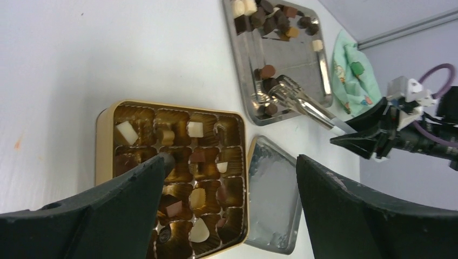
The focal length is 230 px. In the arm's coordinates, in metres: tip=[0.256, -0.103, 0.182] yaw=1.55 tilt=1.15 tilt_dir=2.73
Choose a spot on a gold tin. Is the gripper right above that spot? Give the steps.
Gold tin: pixel (150, 116)
Going straight down, the gripper lands at: (135, 159)
Error right in the image: about 0.004 m
Error up in the image: about 0.049 m
Image right, in the arm's axes = (cos(yaw), sin(yaw)) = (cos(1.55), sin(1.55)) = (0.021, 1.000)
Image up, in the arm's axes = (-sin(yaw), cos(yaw)) = (-1.000, 0.021)
Move = error right * image right + error up * image up = 0.004 * (0.021, 1.000) + 0.049 * (-1.000, 0.021) = (-0.049, 0.005) m
Target = tip + move = (0.256, -0.103) + (-0.049, 0.005) = (0.207, -0.098) m
Distance to move = sqrt((-0.049)^2 + 0.005^2) = 0.049 m
Lined up (within 0.02 m)? 0.049 >= 0.02, so no
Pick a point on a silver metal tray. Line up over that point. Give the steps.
Silver metal tray: pixel (260, 50)
Going straight down, the gripper lands at: (135, 159)
Error right in the image: about 0.232 m
Error up in the image: about 0.211 m
Image right, in the arm's axes = (cos(yaw), sin(yaw)) = (cos(1.55), sin(1.55)) = (0.021, 1.000)
Image up, in the arm's axes = (-sin(yaw), cos(yaw)) = (-1.000, 0.021)
Move = error right * image right + error up * image up = 0.232 * (0.021, 1.000) + 0.211 * (-1.000, 0.021) = (-0.206, 0.236) m
Target = tip + move = (0.256, -0.103) + (-0.206, 0.236) = (0.050, 0.133) m
Distance to move = sqrt((-0.206)^2 + 0.236^2) = 0.313 m
Lined up before moving (within 0.02 m)? 0.313 >= 0.02, so no
